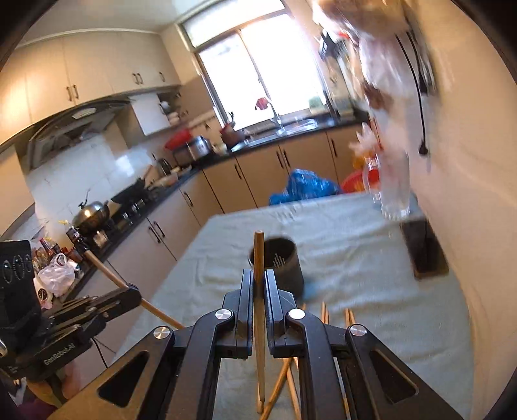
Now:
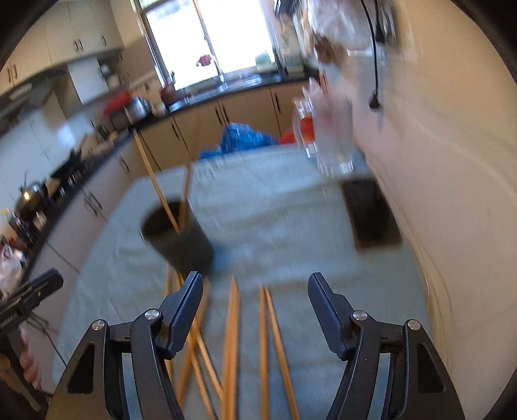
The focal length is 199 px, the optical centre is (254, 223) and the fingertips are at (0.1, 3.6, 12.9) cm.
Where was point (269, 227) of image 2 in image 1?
[348, 263]
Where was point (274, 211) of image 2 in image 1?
[350, 249]
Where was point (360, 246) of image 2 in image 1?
[418, 276]
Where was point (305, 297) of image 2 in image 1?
[380, 317]
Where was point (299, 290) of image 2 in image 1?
[375, 311]
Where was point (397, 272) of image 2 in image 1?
[445, 295]
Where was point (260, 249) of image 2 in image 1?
[342, 280]
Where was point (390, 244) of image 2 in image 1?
[440, 274]
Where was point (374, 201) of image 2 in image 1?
[425, 237]
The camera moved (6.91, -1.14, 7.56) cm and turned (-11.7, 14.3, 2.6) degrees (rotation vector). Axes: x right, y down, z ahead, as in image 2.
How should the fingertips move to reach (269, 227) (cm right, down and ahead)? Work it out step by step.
Same point in image 1: (348, 263)
Lens distortion: too large to triangulate
Depth ≈ 32.2 cm
Right of the camera ≈ 2.3 cm
Down from the camera ≈ 0.8 cm
From the fingertips = (right, down, depth) − fingertips = (2.3, 0.8, 32.2) − (0.1, 3.6, 12.9) = (2.2, -2.8, 19.3) cm
Between the fingers? no
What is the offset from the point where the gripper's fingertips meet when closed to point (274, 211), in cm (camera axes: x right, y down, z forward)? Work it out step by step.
Same point in image 1: (350, 249)
Lens distortion: too large to triangulate
Depth ≈ 34.4 cm
Right of the camera = (x − centre x) × depth ÷ focal length = (274 − 254) × 34.4 ÷ 199 = 3.5 cm
Down from the camera = (y − centre y) × depth ÷ focal length = (211 − 223) × 34.4 ÷ 199 = -2.1 cm
From the fingertips = (right, down, depth) − fingertips = (3.5, -2.1, 34.4) − (0.1, 3.6, 12.9) = (3.4, -5.7, 21.5) cm
Between the fingers? no
